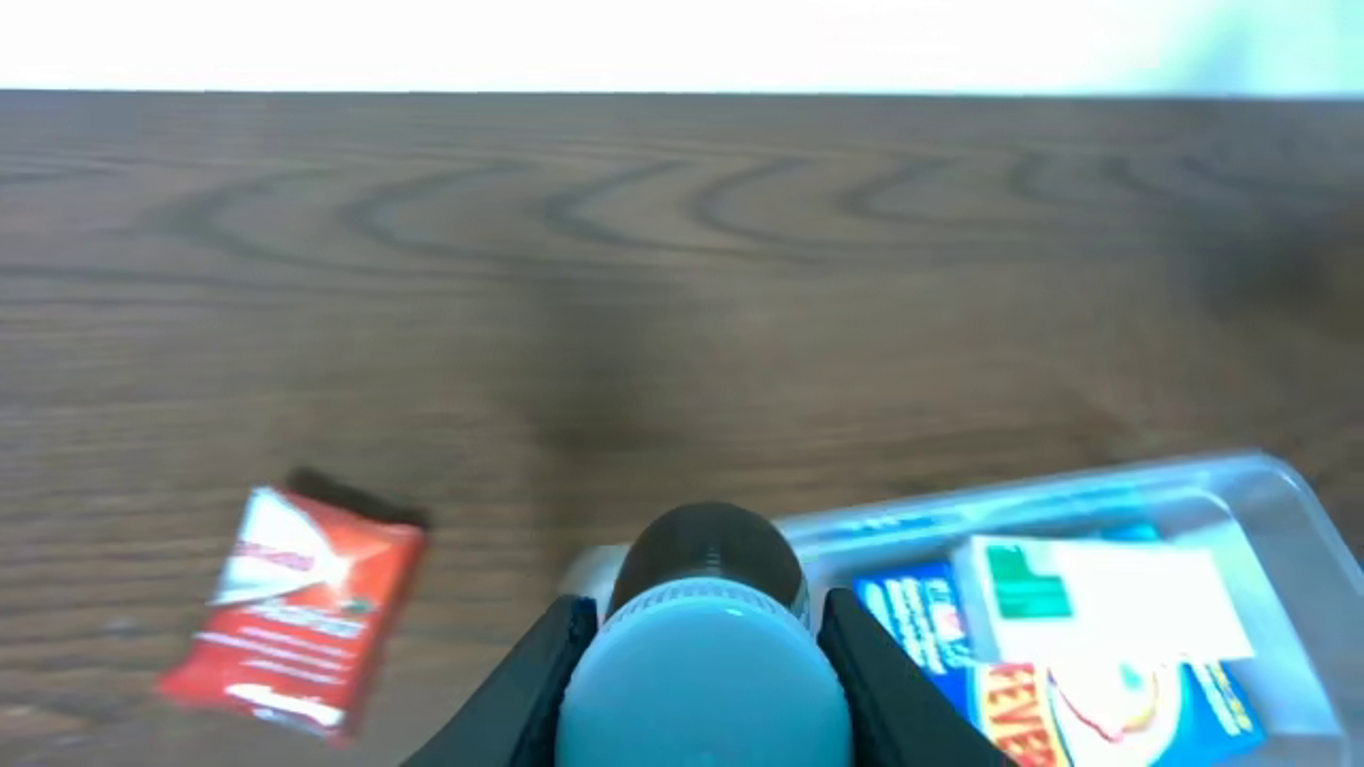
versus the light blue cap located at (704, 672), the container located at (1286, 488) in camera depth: farther
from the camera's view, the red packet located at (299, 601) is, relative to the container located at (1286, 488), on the left.
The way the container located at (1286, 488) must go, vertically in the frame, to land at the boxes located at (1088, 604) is down.
